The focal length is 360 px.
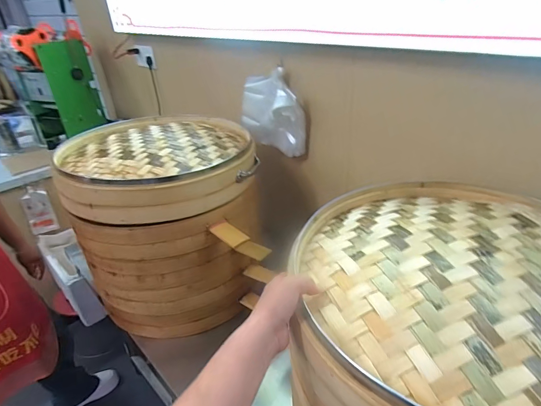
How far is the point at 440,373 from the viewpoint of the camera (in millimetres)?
363

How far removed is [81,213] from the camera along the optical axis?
0.823 m

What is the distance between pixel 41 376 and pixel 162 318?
1.931 feet

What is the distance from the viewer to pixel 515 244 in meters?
0.481

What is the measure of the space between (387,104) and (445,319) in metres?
0.573

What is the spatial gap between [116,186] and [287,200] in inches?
20.45

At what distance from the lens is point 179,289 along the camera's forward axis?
91.9 centimetres

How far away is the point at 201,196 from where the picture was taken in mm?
840

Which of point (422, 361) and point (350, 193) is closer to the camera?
point (422, 361)

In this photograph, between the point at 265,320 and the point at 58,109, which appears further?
the point at 58,109

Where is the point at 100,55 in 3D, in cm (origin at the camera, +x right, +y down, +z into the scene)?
(-100.6, -87.3, 215.4)

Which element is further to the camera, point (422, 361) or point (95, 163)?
point (95, 163)

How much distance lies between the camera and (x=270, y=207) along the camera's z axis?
1153 mm

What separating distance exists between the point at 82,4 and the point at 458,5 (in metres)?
2.190

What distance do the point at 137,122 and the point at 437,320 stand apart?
1070 millimetres

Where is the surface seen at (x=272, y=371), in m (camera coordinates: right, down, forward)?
(0.006, 0.422, 0.886)

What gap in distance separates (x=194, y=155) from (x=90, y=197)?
0.250m

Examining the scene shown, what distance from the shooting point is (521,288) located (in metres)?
0.420

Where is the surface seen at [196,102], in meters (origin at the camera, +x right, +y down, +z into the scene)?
(-0.320, -0.438, 1.569)

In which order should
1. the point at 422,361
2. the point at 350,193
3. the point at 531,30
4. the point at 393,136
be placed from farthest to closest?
the point at 393,136 > the point at 350,193 > the point at 531,30 > the point at 422,361

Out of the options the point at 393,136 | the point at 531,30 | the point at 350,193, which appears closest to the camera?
the point at 531,30

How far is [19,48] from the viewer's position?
1.717m

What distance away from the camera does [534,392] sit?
1.115ft
